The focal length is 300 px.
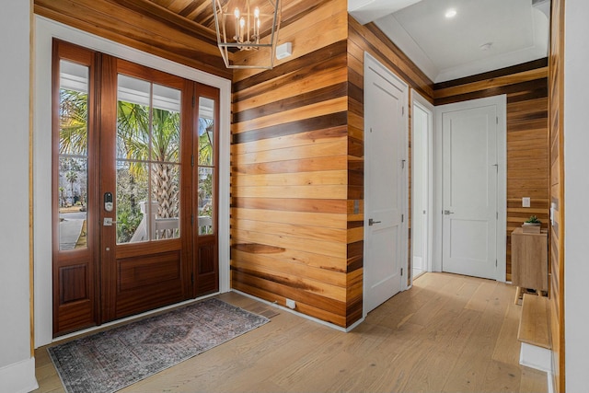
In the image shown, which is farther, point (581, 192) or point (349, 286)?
point (349, 286)

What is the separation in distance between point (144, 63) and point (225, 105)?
3.11 ft

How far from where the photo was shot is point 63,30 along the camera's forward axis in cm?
243

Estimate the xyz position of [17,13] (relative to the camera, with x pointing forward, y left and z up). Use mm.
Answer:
(1794, 1666, 1103)

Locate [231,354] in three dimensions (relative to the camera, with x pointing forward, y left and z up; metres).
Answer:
(2.25, 0.48, -1.19)

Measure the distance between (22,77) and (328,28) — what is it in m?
2.30

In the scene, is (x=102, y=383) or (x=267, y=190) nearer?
(x=102, y=383)

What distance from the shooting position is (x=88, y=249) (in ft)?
8.50

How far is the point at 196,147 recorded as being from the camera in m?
3.28

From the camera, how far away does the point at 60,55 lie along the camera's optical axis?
2.43 meters

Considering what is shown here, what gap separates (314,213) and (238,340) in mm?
1261

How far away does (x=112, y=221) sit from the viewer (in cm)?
271

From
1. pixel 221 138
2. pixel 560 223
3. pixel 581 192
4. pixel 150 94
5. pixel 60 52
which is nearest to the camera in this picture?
pixel 581 192

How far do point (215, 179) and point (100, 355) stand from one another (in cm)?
197

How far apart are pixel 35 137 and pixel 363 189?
8.88 feet

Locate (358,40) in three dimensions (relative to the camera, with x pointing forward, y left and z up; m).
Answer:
(2.75, -0.59, 1.44)

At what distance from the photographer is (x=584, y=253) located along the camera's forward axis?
103 cm

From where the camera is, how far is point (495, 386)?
1.88 metres

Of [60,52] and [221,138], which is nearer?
[60,52]

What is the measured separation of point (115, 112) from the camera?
2.72 m

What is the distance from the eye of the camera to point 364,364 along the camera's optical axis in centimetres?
213

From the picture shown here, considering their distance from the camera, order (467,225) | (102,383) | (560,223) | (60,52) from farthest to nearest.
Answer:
1. (467,225)
2. (60,52)
3. (102,383)
4. (560,223)

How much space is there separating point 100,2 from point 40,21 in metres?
0.54
